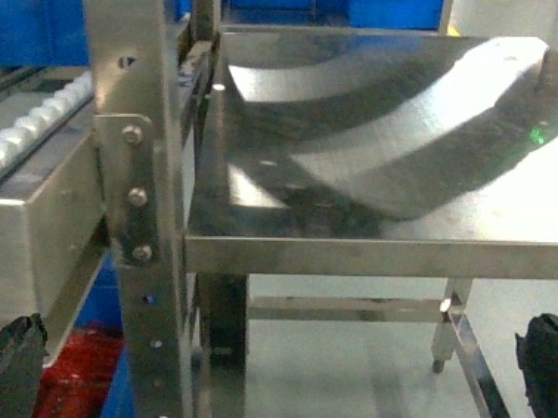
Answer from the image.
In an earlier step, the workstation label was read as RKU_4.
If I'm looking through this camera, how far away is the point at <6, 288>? ~28.3 centimetres
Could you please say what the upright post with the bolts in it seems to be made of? Metal
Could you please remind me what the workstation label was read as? The workstation label was read as RKU_4.
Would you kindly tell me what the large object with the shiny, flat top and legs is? A table
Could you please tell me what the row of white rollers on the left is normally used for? Moving items along
